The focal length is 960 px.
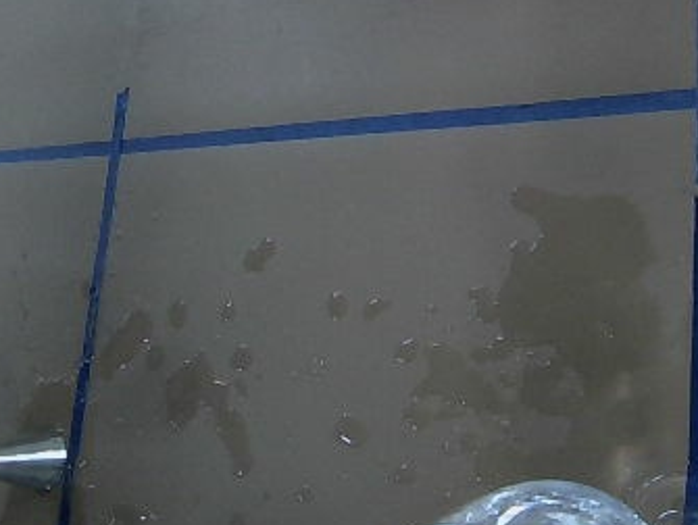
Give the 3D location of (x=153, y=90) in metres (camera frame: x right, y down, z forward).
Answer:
(-0.129, -0.114, 0.651)

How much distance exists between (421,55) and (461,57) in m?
0.026

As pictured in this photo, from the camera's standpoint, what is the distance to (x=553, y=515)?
279 mm

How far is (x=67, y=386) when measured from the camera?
2.159 ft

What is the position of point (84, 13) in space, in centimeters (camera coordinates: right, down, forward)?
(-18.9, -17.9, 70.7)

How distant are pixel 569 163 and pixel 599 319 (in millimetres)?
78

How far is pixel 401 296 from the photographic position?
511 millimetres

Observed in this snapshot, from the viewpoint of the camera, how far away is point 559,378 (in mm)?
451

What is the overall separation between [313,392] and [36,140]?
31.5 centimetres

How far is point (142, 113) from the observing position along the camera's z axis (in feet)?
2.147

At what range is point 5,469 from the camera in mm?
627

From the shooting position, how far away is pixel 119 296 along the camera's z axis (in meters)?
0.641

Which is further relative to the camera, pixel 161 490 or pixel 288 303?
pixel 161 490

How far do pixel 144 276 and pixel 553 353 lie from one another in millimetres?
287

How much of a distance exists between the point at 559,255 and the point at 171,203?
0.272 meters

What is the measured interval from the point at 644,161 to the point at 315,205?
0.645 ft

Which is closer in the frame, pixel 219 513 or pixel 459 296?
pixel 459 296

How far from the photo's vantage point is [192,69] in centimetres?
63.2

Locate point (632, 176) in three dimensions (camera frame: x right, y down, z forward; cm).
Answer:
(13.3, -4.0, 44.1)

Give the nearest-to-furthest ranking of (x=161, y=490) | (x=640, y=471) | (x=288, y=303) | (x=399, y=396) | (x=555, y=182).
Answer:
(x=640, y=471) → (x=555, y=182) → (x=399, y=396) → (x=288, y=303) → (x=161, y=490)

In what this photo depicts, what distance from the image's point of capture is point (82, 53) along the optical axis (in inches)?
27.62

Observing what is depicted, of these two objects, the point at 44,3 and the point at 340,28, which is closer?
the point at 340,28

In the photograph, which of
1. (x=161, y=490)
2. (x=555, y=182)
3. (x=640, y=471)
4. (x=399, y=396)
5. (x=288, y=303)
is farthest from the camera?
(x=161, y=490)
